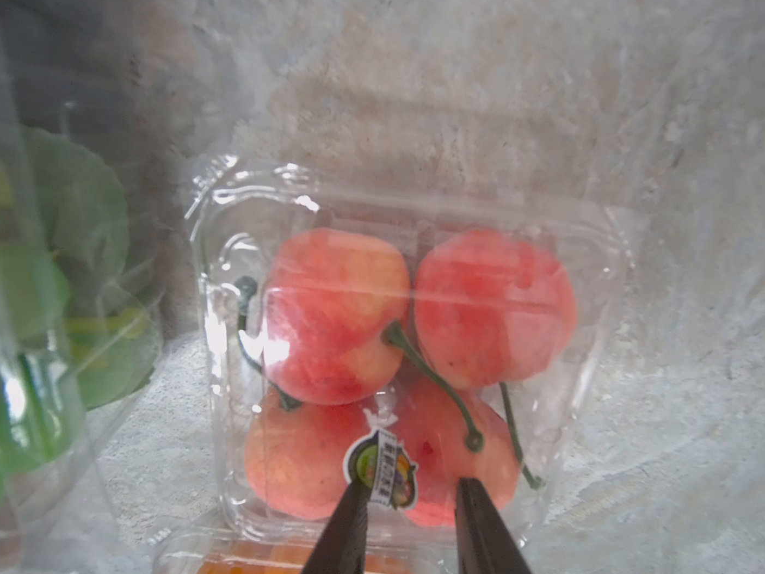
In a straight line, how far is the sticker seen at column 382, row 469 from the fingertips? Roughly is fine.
1 centimetre.

